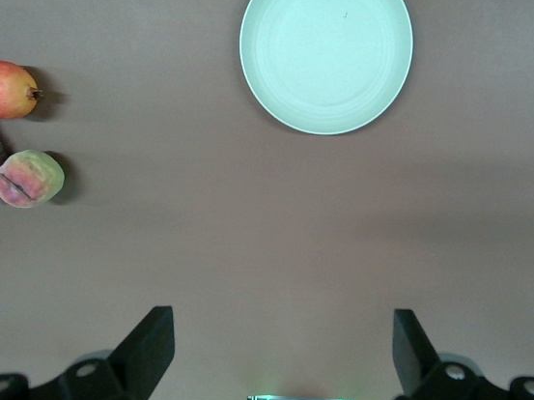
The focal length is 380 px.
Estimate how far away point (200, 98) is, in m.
0.531
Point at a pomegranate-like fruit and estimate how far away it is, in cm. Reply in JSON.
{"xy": [20, 93], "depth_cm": 48.5}
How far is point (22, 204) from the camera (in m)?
0.519
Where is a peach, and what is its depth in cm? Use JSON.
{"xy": [31, 175], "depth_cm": 50.3}
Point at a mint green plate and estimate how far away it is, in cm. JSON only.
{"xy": [326, 40], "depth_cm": 50.2}
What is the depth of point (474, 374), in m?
0.103
